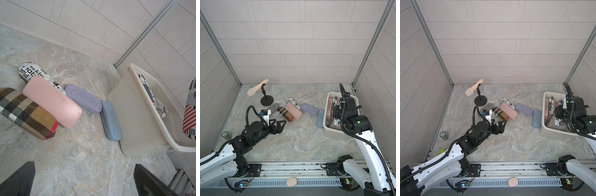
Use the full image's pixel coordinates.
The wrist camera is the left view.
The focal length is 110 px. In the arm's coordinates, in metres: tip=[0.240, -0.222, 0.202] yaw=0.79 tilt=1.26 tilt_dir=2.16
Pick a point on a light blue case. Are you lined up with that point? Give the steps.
Light blue case: at (110, 120)
Going straight down, the gripper lands at: (34, 189)
Gap right in the picture ≈ 0.204 m
Gap up in the picture ≈ 0.199 m
Picture right, in the arm's axes = (cos(yaw), sin(yaw)) = (cos(0.79), sin(0.79)) = (0.704, 0.710)
Picture up, in the arm's axes = (-sin(yaw), cos(yaw)) = (-0.710, 0.704)
Move = gap right · picture right + gap up · picture up = 0.204 · (0.704, 0.710) + 0.199 · (-0.710, 0.704) = (0.002, 0.285) m
New position = tip + move = (0.240, -0.222) + (0.002, 0.285) = (0.242, 0.063) m
Distance to move = √(0.002² + 0.285²) = 0.285 m
Lined up (within 0.02 m)? 0.285 ≥ 0.02, so no
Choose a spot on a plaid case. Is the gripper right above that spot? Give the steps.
Plaid case: at (23, 112)
Going straight down, the gripper lands at: (34, 189)
Gap right in the picture ≈ -0.070 m
Gap up in the picture ≈ 0.126 m
Picture right, in the arm's axes = (cos(yaw), sin(yaw)) = (cos(0.79), sin(0.79)) = (0.704, 0.710)
Picture up, in the arm's axes = (-sin(yaw), cos(yaw)) = (-0.710, 0.704)
Move = gap right · picture right + gap up · picture up = -0.070 · (0.704, 0.710) + 0.126 · (-0.710, 0.704) = (-0.139, 0.039) m
New position = tip + move = (0.240, -0.222) + (-0.139, 0.039) = (0.101, -0.183) m
Distance to move = √((-0.139)² + 0.039²) = 0.144 m
Lined up (within 0.02 m)? 0.144 ≥ 0.02, so no
